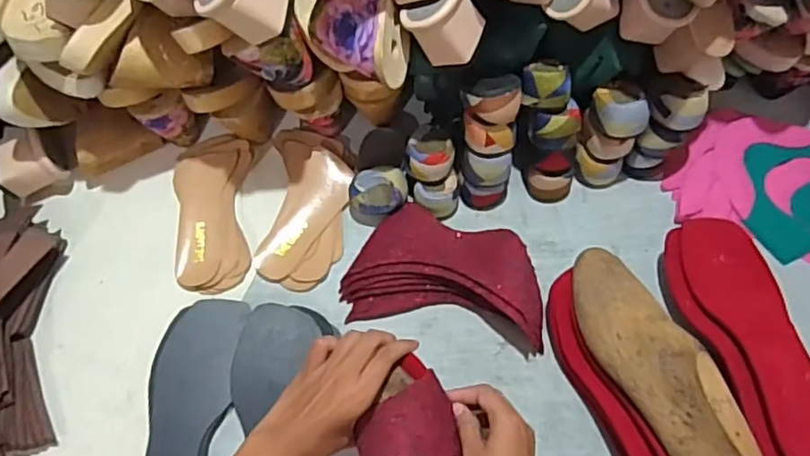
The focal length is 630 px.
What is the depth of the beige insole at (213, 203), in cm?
70.0
